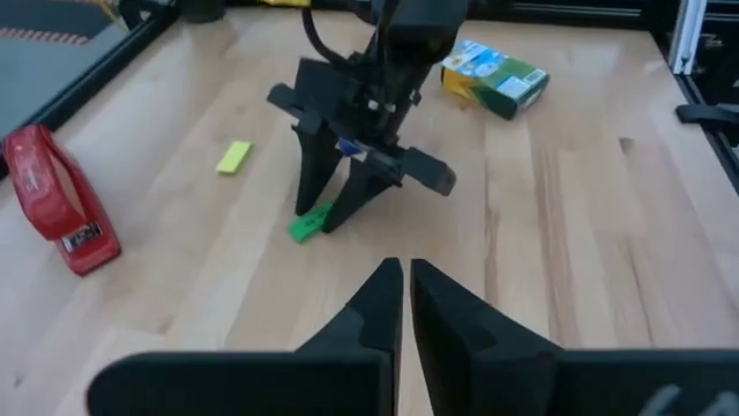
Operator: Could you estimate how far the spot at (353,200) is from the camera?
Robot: 0.319 m
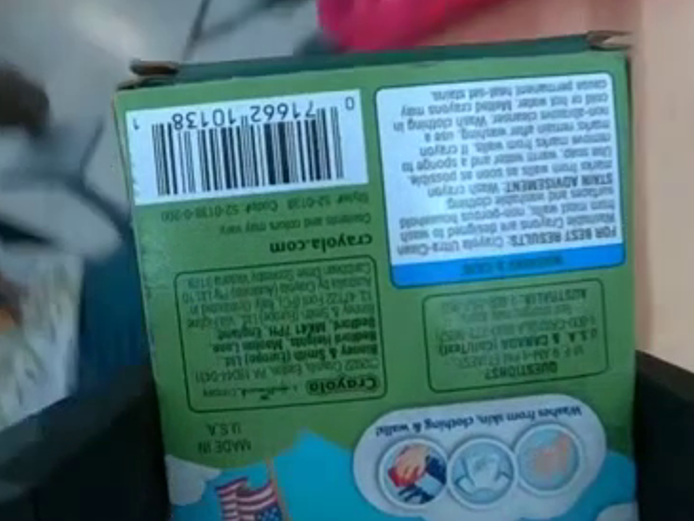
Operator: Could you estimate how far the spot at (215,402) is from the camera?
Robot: 0.083 m
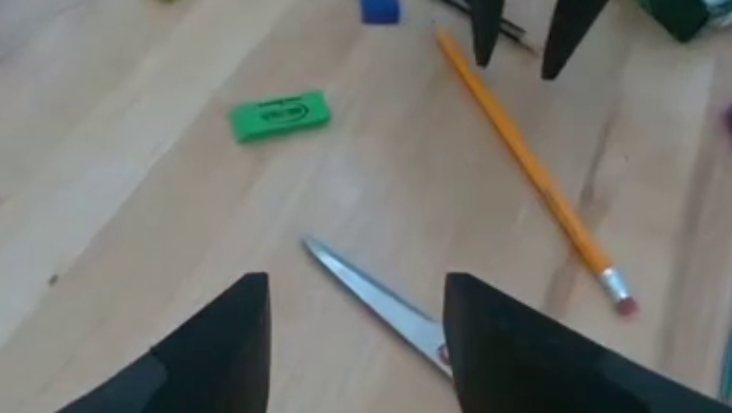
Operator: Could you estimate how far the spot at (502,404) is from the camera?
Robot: 0.086 m
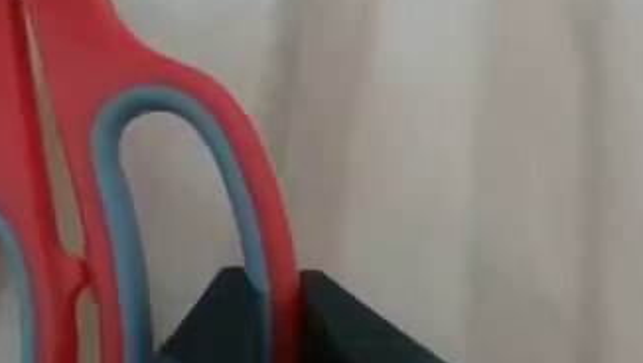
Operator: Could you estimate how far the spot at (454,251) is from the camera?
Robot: 0.128 m
